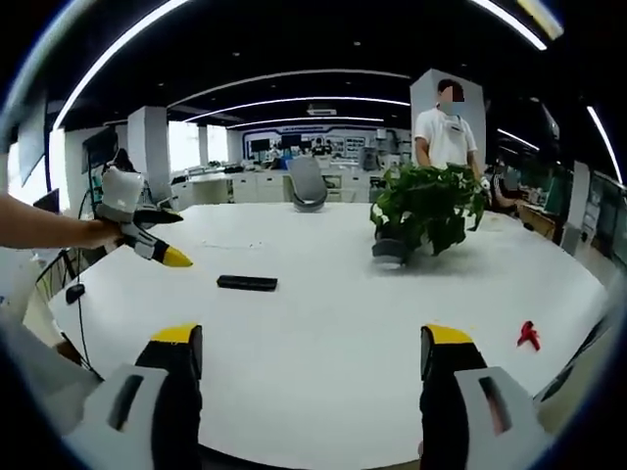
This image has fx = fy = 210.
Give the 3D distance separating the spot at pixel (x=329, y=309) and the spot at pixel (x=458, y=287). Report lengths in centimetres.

Approximately 35.1 centimetres

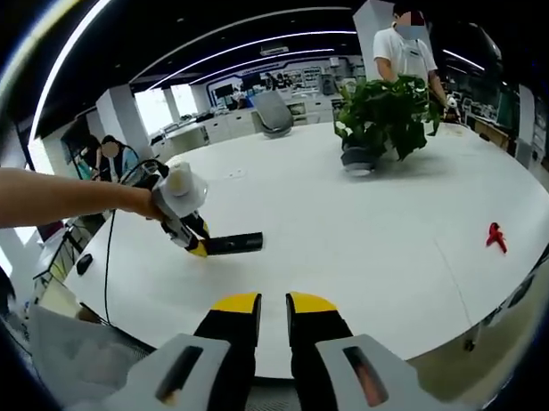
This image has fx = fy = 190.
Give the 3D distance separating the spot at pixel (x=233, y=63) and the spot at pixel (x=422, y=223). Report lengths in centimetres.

Approximately 612.3 centimetres

